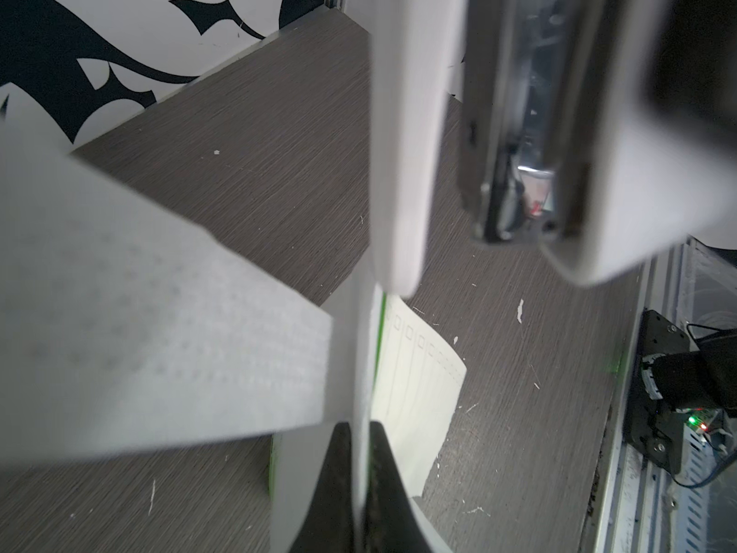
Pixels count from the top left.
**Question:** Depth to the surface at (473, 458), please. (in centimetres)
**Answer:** 34.9 centimetres

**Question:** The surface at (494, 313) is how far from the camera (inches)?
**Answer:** 16.7 inches

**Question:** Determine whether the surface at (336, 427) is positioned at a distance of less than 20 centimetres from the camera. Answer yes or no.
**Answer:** yes

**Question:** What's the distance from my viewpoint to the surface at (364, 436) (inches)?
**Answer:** 3.1 inches

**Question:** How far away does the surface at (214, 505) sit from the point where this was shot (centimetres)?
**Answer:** 27.0 centimetres

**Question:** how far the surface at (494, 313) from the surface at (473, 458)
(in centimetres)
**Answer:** 16.7 centimetres

